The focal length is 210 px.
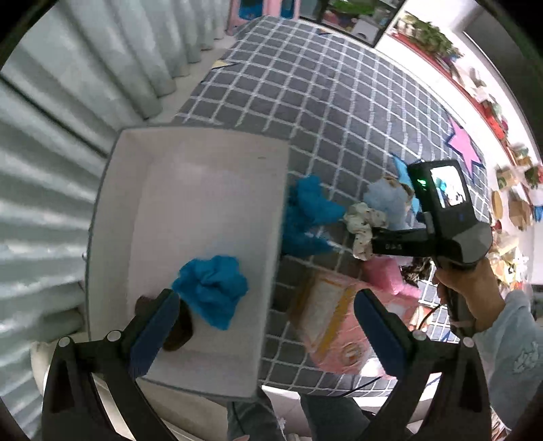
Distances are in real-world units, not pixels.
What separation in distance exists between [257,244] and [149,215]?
6.36 inches

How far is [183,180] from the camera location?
271 millimetres

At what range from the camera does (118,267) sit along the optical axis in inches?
8.94

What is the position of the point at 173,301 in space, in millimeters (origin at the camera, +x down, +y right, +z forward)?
(37, -49, 97)

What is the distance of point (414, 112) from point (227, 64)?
409mm

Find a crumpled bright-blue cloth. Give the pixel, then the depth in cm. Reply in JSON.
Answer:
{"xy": [211, 288], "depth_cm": 22.5}

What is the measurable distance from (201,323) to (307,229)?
0.659 ft

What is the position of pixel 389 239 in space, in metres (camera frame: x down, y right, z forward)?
(0.010, 0.153, 0.228)

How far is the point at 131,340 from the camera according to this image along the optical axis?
0.061 m

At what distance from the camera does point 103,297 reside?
0.632 feet

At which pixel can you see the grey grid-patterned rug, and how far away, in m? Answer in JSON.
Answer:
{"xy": [323, 101], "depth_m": 0.317}

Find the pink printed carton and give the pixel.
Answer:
(339, 325)

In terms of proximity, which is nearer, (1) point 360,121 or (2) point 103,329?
(2) point 103,329

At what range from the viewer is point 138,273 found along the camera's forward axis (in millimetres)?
258

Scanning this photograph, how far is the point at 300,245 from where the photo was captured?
293 millimetres

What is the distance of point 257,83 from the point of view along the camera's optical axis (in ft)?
1.037

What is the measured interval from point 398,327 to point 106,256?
289 millimetres

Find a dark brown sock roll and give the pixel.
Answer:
(176, 325)

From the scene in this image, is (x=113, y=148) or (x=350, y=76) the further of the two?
(x=350, y=76)

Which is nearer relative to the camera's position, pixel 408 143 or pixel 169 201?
pixel 169 201

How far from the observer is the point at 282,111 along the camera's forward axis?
0.319 metres

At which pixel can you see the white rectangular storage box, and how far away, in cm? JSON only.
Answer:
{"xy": [189, 237], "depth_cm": 26.7}
